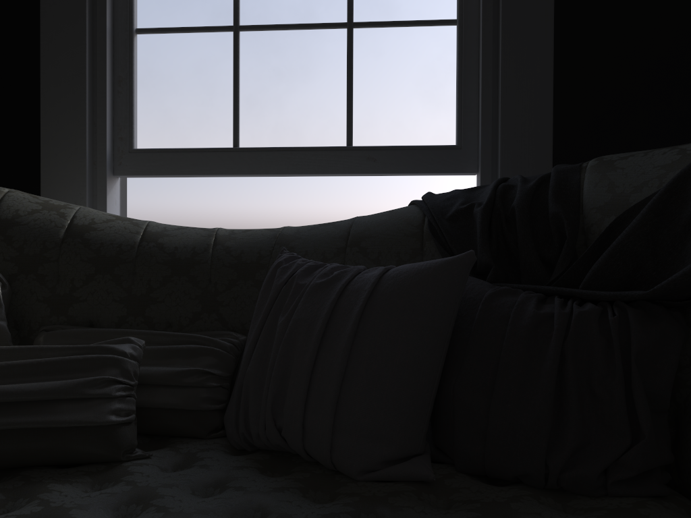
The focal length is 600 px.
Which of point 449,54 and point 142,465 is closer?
point 142,465

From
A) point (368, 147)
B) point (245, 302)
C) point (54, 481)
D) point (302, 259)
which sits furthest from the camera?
point (368, 147)

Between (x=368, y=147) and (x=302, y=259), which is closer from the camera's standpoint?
(x=302, y=259)

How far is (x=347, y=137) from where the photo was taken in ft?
7.25

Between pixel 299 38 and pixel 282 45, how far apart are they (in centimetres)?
7

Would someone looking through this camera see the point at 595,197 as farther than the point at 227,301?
No

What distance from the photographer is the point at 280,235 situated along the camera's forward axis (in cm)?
169

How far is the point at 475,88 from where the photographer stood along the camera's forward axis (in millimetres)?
2149

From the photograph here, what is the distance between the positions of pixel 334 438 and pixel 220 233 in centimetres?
81

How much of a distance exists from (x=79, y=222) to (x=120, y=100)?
758mm

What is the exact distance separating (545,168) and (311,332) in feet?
4.00

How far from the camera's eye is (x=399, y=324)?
1.17m

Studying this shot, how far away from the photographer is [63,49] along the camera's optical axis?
219 cm

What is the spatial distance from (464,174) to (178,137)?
1083 millimetres

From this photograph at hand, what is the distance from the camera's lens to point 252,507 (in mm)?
1003

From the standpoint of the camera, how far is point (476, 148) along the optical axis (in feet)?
7.06

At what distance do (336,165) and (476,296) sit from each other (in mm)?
1065

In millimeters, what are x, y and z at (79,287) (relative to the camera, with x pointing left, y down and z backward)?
(708, 45, -1596)

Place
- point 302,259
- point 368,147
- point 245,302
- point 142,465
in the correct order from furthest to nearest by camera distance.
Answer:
1. point 368,147
2. point 245,302
3. point 302,259
4. point 142,465

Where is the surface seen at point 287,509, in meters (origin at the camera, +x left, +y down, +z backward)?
(0.10, 0.39, -0.98)

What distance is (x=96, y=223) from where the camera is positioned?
171 cm

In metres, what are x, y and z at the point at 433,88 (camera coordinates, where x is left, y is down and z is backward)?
(-0.32, -0.67, -2.19)

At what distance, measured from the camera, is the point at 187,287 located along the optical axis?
1.59m
